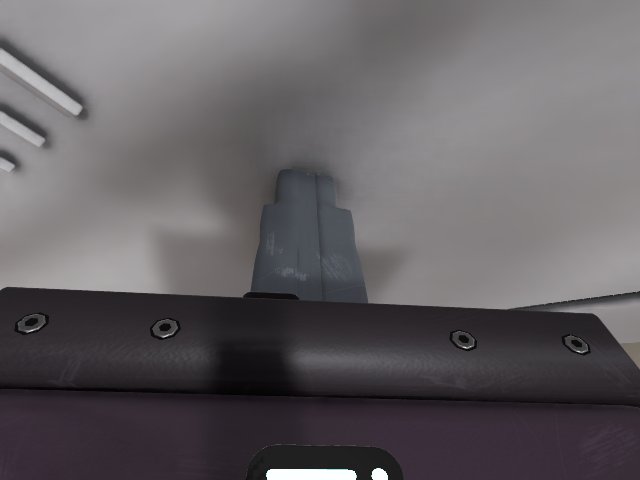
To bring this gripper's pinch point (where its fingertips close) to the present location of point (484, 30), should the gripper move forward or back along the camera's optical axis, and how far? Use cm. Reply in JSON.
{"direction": "back", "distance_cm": 6.2}

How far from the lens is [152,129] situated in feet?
0.47

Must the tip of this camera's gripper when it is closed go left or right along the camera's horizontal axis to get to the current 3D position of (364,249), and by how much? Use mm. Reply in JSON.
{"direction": "right", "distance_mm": 26}

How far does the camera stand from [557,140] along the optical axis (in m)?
0.12

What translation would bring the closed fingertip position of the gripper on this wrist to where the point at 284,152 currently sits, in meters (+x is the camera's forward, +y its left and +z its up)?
(-0.017, 0.006, 0.011)

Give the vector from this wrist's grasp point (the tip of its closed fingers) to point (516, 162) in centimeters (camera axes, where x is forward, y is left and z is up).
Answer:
(-2.8, -6.8, 0.6)

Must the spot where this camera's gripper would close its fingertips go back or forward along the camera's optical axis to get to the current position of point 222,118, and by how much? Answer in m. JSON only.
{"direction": "back", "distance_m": 0.027}

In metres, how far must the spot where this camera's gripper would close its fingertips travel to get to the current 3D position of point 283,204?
0.03

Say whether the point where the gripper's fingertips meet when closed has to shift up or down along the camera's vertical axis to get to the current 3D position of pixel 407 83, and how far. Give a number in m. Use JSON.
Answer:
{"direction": "up", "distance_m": 0.024}

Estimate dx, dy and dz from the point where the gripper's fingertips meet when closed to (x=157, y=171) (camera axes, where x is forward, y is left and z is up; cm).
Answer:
(0.1, 5.6, 0.7)

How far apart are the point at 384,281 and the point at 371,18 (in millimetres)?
138

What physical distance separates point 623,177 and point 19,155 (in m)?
0.21

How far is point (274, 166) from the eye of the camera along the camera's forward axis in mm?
152

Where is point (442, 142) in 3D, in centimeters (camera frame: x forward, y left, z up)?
(13.2, -3.8, 3.0)

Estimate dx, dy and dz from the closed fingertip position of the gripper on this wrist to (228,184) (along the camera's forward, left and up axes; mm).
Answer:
(2, 29, 3)

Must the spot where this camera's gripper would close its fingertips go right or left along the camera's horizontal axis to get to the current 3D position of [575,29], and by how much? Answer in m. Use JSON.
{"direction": "right", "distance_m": 0.064}

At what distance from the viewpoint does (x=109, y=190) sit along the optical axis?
17.9 cm

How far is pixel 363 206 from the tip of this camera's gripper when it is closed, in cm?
2.4

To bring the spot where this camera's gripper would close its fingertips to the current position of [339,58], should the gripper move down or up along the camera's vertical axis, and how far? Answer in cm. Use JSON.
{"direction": "up", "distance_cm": 2.9}

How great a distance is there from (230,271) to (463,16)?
0.17m
